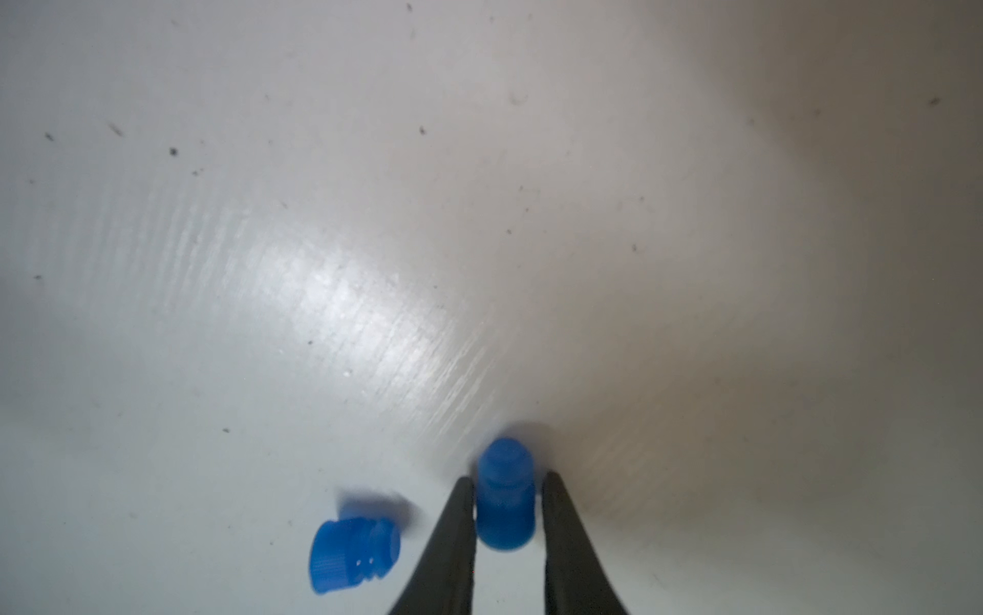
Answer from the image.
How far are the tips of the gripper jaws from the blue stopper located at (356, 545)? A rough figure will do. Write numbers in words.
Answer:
Forty-one millimetres.
